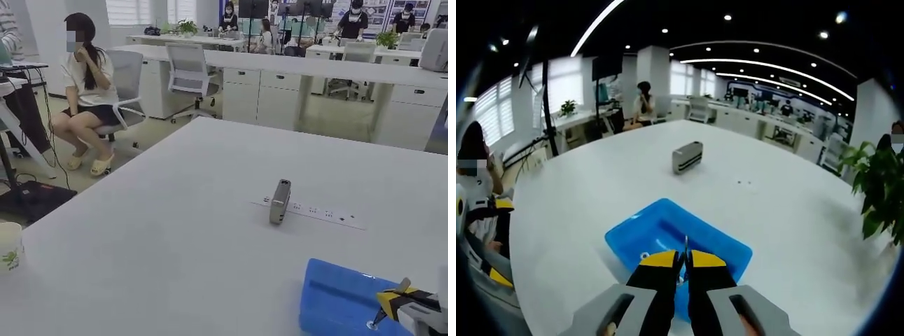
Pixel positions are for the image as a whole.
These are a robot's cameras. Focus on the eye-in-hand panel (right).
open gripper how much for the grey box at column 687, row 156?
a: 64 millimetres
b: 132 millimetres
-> a
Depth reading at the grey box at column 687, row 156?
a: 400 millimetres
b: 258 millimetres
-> a
